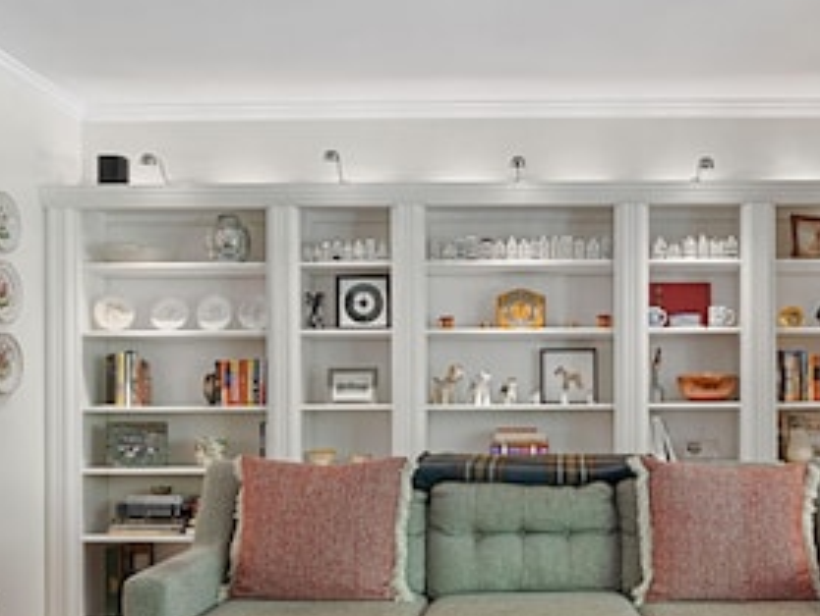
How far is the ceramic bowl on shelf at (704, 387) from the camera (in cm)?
503.1
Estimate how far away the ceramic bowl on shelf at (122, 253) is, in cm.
500.4
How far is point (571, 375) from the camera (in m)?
5.156
